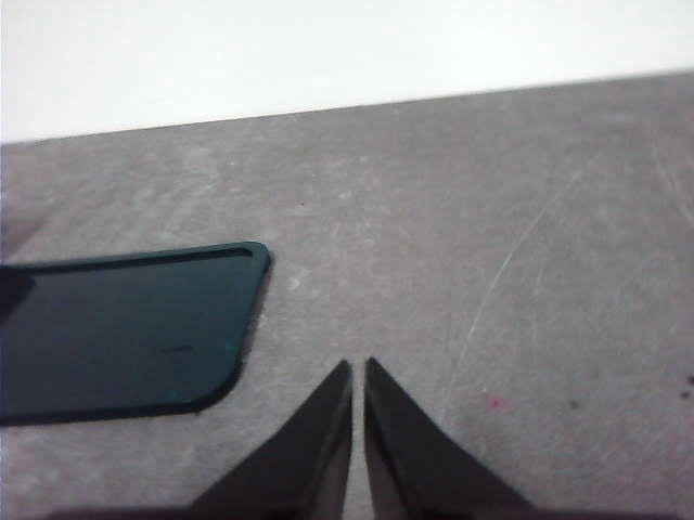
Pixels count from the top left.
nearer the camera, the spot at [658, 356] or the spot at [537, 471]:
the spot at [537, 471]
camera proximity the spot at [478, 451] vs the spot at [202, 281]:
the spot at [478, 451]
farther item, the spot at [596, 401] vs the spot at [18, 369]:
the spot at [18, 369]
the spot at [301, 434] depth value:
8.5 cm
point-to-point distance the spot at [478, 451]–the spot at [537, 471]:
2.6 cm
